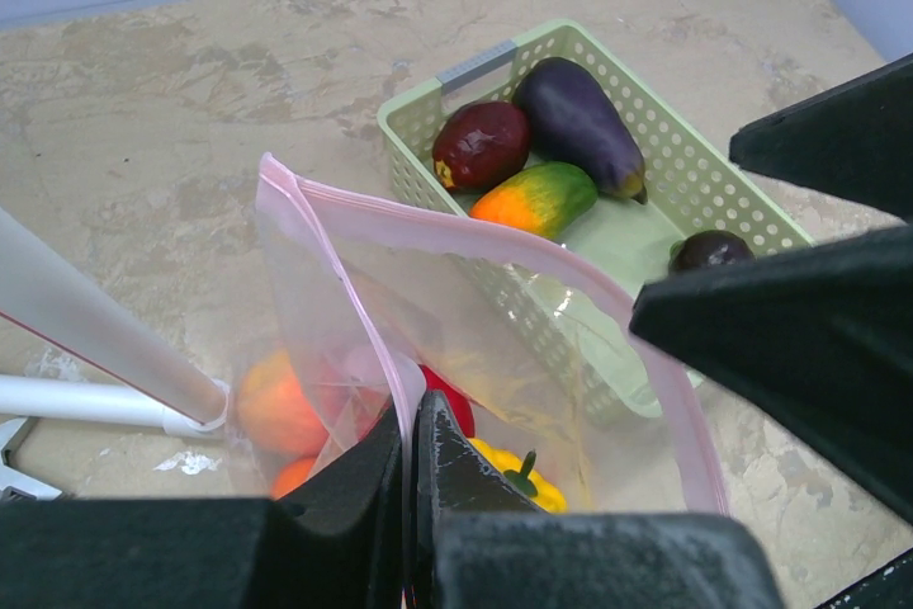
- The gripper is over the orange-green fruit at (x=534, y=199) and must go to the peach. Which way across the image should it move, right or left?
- left
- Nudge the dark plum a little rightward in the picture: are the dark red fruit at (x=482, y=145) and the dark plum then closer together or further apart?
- further apart
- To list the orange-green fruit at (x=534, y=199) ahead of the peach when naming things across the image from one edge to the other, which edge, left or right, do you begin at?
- right
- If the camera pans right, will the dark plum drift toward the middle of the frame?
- yes
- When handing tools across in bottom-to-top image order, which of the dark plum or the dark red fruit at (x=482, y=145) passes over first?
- the dark plum
